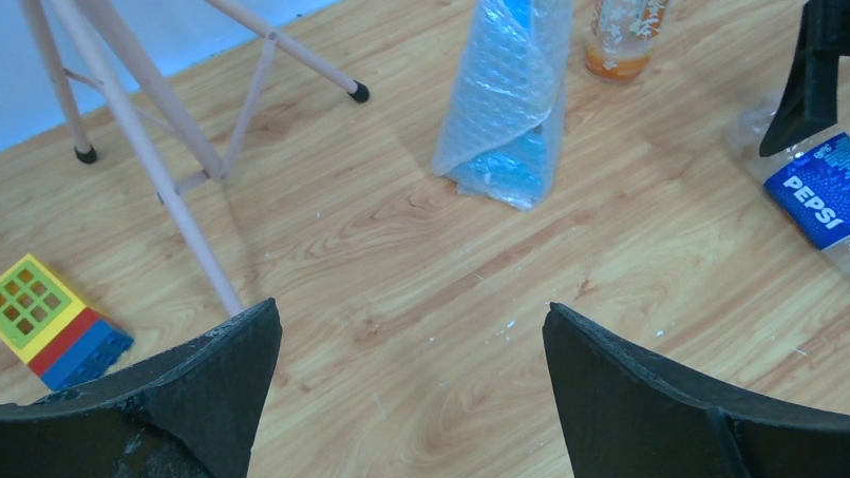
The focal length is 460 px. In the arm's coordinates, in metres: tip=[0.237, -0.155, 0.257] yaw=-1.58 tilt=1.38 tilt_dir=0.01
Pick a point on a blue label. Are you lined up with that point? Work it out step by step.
Blue label: at (810, 187)
Where the gripper would land if lowered straight down: (441, 422)
Offset right in the picture ≈ 0.327 m
Offset up in the picture ≈ 0.187 m
Picture right, in the arm's axes = (cos(yaw), sin(yaw)) = (cos(-1.58), sin(-1.58)) = (-0.009, -1.000)
Picture up, in the arm's axes = (-sin(yaw), cos(yaw)) = (1.000, -0.009)
Move = offset right · picture right + offset up · picture up = 0.327 · (-0.009, -1.000) + 0.187 · (1.000, -0.009) = (0.184, -0.329) m
Goal = tip + move = (0.237, -0.155) + (0.184, -0.329) = (0.421, -0.484) m
Distance to move = √(0.184² + (-0.329)²) = 0.377 m
Lined up (within 0.02 m)? 0.377 ≥ 0.02, so no
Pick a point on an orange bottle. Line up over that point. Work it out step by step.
Orange bottle: at (614, 25)
Where the gripper would land if lowered straight down: (441, 422)
Offset right in the picture ≈ 0.183 m
Offset up in the picture ≈ 0.366 m
Picture right, in the arm's axes = (cos(yaw), sin(yaw)) = (cos(-1.58), sin(-1.58)) = (-0.009, -1.000)
Picture up, in the arm's axes = (-sin(yaw), cos(yaw)) = (1.000, -0.009)
Move = offset right · picture right + offset up · picture up = 0.183 · (-0.009, -1.000) + 0.366 · (1.000, -0.009) = (0.364, -0.186) m
Goal = tip + move = (0.237, -0.155) + (0.364, -0.186) = (0.601, -0.341) m
Distance to move = √(0.364² + (-0.186)²) = 0.409 m
Lined up before moving (within 0.02 m)? 0.409 ≥ 0.02, so no
